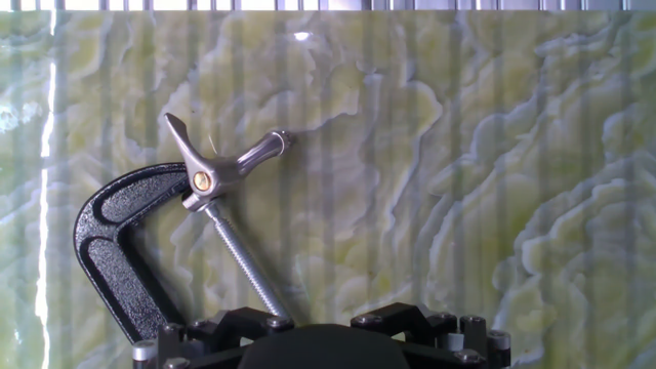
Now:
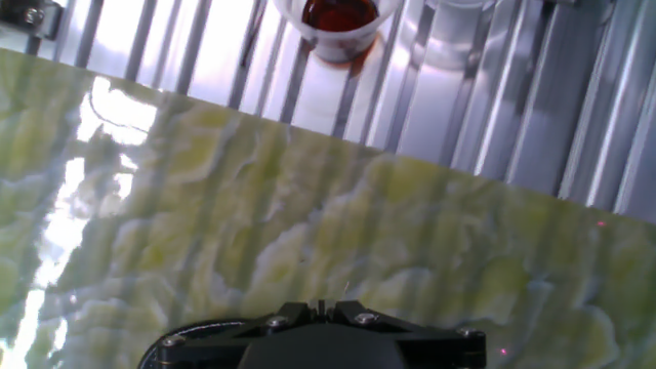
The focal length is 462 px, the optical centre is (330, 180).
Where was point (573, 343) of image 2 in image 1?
[408, 113]
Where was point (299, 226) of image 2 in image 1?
[183, 85]
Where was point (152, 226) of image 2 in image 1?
[67, 118]
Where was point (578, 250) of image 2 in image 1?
[392, 44]
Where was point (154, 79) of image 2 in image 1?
[36, 4]
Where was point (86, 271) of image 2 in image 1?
[25, 168]
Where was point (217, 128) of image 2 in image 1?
[97, 27]
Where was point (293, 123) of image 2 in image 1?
[155, 8]
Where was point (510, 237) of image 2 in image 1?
[342, 48]
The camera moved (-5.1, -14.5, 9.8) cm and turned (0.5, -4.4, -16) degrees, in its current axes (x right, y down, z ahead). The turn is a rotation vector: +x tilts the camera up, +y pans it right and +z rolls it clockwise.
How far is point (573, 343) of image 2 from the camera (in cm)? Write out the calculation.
In image 1: (408, 113)
Lens distortion: small
Corrected for the turn = (408, 113) rotated by (-0.5, 4.4, 16) degrees = (460, 145)
Disparity in y = 145 - 343 = -198 px
Pixels from centre = 145 - 180 = -35 px
Depth = (focal length × move down - pixels from centre × move ahead) / disparity = (462 × (-14.5) - (-35) × 9.8) / (-198) = (-6699 - (-343)) / (-198) = -6356 / (-198) = 32.1 cm
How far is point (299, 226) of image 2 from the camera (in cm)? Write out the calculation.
In image 1: (183, 85)
Lens distortion: small
Corrected for the turn = (183, 85) rotated by (-0.5, 4.4, 16) degrees = (251, 60)
Disparity in y = 60 - 226 = -166 px
Pixels from centre = 60 - 180 = -120 px
Depth = (focal length × move down - pixels from centre × move ahead) / disparity = (462 × (-14.5) - (-120) × 9.8) / (-166) = (-6699 - (-1176)) / (-166) = -5523 / (-166) = 33.3 cm
